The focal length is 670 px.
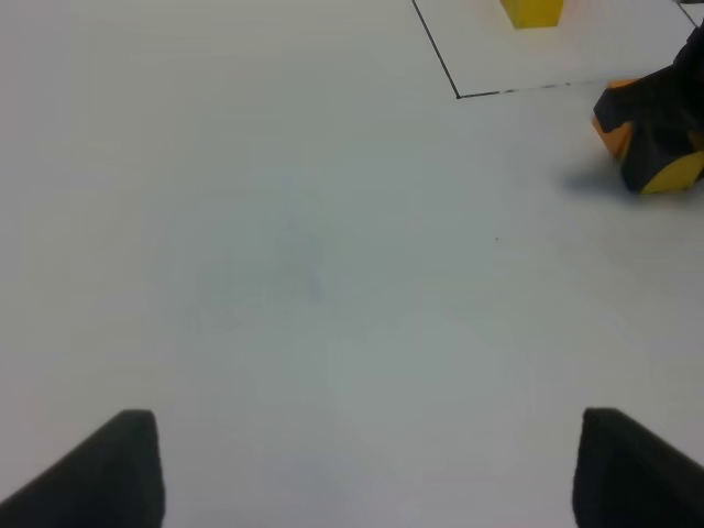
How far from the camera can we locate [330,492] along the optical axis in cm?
34.8

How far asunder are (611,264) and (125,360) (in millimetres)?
306

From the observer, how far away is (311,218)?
0.456 m

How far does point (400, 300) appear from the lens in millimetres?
417

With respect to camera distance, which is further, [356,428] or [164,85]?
[164,85]

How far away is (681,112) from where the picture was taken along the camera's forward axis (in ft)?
1.327

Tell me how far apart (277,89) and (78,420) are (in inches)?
11.49

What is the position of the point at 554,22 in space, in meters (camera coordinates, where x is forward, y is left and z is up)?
(0.581, -0.175, 0.205)

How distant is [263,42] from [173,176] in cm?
16.3

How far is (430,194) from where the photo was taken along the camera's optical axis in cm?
46.9

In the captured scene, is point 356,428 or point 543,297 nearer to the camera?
point 356,428

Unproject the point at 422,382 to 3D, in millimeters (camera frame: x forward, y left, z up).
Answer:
(384, -41, -70)

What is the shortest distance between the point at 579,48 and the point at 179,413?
1.415 feet

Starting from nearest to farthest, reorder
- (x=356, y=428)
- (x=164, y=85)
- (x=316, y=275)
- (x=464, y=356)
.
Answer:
(x=356, y=428), (x=464, y=356), (x=316, y=275), (x=164, y=85)

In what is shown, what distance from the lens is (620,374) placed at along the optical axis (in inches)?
15.25

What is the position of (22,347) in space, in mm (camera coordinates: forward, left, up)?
(398, 193, -51)

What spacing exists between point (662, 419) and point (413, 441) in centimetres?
13.8

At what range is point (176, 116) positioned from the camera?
1.693 feet

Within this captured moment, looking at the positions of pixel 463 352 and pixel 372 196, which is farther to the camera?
pixel 372 196

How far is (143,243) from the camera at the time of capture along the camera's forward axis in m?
0.443

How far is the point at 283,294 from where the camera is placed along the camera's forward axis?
0.420m

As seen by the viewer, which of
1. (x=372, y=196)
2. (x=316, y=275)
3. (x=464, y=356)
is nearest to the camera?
(x=464, y=356)

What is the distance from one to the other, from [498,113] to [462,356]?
0.215 meters
